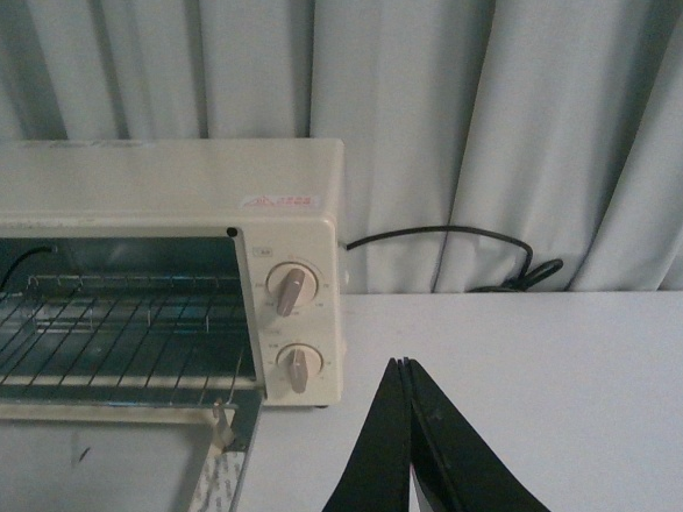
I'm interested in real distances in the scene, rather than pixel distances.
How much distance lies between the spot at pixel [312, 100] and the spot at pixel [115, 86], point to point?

My estimate is 0.197 metres.

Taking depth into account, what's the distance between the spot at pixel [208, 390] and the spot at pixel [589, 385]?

Best guess: 0.364 metres.

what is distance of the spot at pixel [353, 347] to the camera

It's 0.502 metres away.

